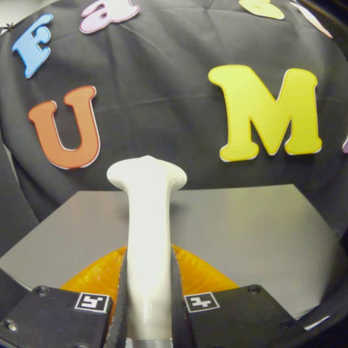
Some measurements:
From the viewpoint of this photo, the grey table @ [259, 229] is 23 cm away.
From the viewpoint of this photo, pixel [190, 287] is 8 cm away.
From the viewpoint of this photo, the orange garment @ [201, 271] is 10 cm away.
